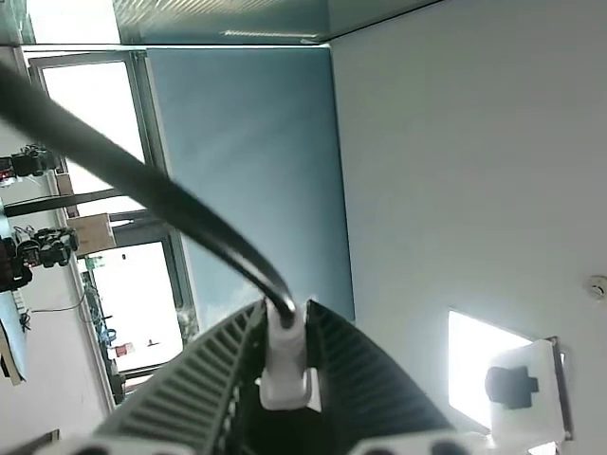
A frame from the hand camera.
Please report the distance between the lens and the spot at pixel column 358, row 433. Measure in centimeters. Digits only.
8.1
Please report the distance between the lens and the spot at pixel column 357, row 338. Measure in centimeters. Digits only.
10.7
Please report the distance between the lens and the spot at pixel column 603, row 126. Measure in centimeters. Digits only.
83.0
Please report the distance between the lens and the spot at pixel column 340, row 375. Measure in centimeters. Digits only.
9.5
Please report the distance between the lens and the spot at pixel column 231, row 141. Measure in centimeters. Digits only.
141.9
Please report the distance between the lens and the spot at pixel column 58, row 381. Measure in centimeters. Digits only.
207.4
